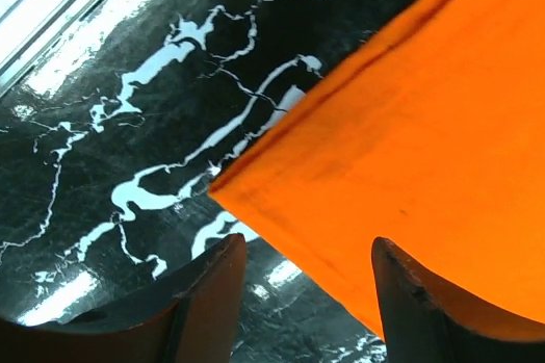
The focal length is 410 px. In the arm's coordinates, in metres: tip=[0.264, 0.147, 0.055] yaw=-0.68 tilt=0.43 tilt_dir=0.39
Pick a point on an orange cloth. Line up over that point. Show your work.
Orange cloth: at (474, 139)
Going straight down, the gripper lands at: (290, 198)
Error right in the image ≈ 0.088 m
Error up in the image ≈ 0.023 m
Image right, in the arm's axes = (cos(yaw), sin(yaw)) = (cos(-0.68), sin(-0.68)) = (0.778, -0.629)
Image up, in the arm's axes = (-sin(yaw), cos(yaw)) = (0.629, 0.778)
Move = error right × image right + error up × image up = 0.088 × (0.778, -0.629) + 0.023 × (0.629, 0.778) = (0.083, -0.037) m
Goal = tip + move = (0.264, 0.147) + (0.083, -0.037) = (0.347, 0.110) m
Distance to move = √(0.083² + (-0.037)²) = 0.091 m
Lined up before the move (within 0.02 m)? 0.091 ≥ 0.02, so no
